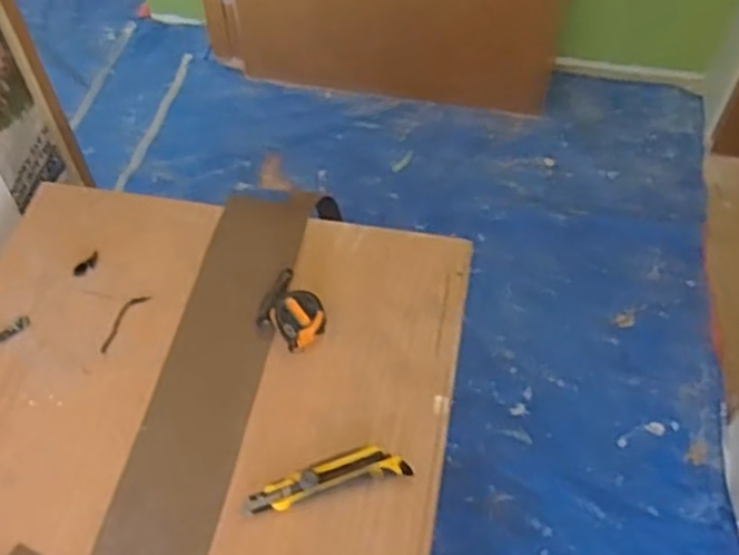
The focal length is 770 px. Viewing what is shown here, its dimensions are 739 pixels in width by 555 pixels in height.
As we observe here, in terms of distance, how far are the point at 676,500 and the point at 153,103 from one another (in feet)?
5.156

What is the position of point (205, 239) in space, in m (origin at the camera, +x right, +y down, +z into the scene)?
(-0.212, -0.050, 0.987)

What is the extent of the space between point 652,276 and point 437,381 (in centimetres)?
104.6

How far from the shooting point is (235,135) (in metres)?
1.985

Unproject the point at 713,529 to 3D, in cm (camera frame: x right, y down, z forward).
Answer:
(60.4, 44.3, 140.3)

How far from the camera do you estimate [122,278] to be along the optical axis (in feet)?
3.176

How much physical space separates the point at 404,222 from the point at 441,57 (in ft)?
1.591

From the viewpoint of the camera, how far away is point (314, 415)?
0.860 meters

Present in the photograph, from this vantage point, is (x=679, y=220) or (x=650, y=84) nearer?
(x=679, y=220)

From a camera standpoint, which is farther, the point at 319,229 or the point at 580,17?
the point at 580,17

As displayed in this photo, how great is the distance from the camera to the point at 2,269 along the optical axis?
98.1 cm

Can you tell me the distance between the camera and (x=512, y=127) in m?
2.020

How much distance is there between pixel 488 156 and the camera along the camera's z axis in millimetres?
1954

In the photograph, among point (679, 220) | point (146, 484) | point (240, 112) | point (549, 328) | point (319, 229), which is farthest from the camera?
point (240, 112)

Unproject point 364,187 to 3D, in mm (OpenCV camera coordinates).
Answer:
(-13, -219, 1899)

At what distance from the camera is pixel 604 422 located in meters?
1.553

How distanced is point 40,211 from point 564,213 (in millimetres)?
1220

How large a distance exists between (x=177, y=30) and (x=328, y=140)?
2.104ft

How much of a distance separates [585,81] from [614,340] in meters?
0.815

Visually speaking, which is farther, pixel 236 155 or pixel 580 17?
pixel 580 17

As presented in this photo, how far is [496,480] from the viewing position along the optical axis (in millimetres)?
1470

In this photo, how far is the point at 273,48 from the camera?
2.078 m

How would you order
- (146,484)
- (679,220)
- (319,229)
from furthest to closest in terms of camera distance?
(679,220), (319,229), (146,484)
